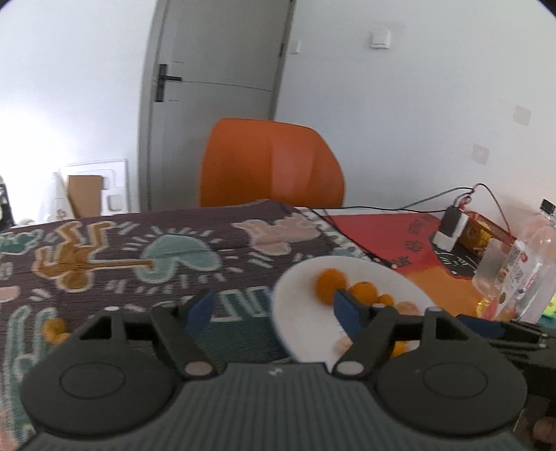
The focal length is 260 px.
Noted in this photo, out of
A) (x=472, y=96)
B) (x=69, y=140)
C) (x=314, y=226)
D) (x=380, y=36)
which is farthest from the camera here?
(x=69, y=140)

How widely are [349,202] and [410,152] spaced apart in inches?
15.65

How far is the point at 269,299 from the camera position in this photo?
29.8 cm

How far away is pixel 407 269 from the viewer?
427 millimetres

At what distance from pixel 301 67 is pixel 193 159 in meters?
0.892

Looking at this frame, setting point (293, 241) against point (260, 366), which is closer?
point (260, 366)

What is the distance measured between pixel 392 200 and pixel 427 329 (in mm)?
970

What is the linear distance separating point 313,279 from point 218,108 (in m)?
1.488

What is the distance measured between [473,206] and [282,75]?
142.7cm

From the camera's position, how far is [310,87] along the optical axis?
1.287 m

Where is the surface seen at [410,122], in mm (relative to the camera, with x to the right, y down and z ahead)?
(502, -406, 800)

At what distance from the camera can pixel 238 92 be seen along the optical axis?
1469 millimetres

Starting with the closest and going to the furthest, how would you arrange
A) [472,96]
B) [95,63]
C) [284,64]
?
[472,96], [95,63], [284,64]

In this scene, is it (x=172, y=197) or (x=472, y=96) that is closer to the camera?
(x=472, y=96)

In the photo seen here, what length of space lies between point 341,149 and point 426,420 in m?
1.233

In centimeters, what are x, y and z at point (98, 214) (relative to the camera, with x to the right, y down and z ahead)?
(-110.1, -11.0, 134.0)

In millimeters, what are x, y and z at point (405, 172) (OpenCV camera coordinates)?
(490, -222, 867)

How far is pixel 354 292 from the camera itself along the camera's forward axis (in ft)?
0.953

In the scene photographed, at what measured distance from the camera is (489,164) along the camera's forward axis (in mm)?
560

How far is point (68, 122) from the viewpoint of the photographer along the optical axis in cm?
105.1

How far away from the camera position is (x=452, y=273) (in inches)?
17.38

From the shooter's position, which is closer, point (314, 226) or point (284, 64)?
point (314, 226)

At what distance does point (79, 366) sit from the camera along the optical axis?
0.047m
